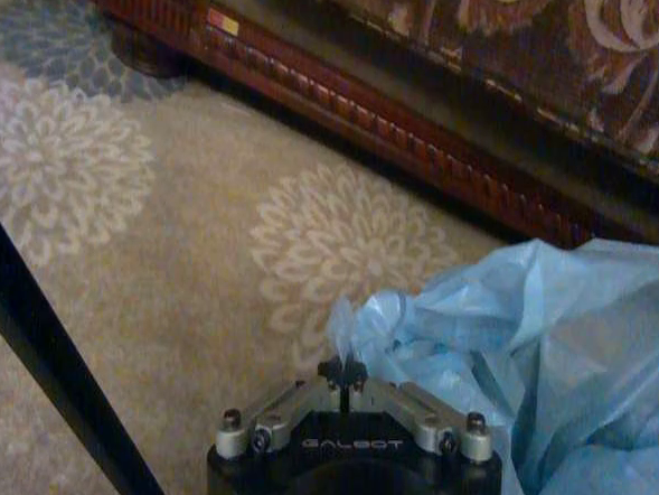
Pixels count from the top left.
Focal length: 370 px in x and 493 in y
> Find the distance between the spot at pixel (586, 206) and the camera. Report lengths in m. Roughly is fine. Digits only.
0.72
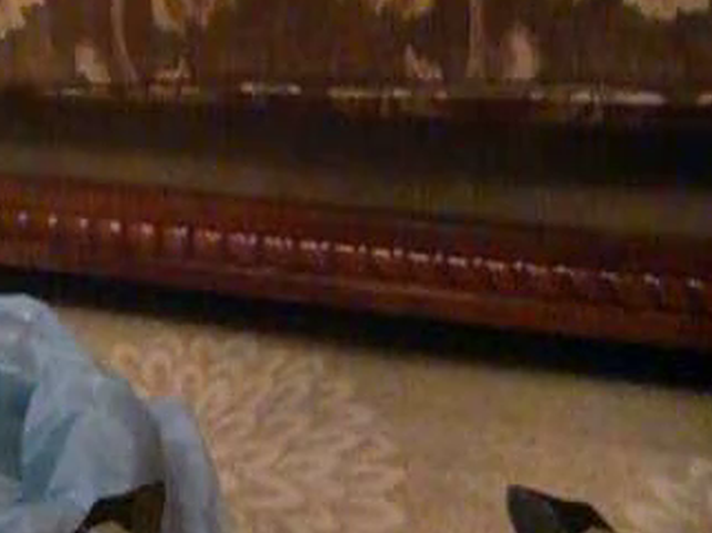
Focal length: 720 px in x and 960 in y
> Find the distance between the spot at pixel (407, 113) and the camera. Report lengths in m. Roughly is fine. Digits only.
0.65
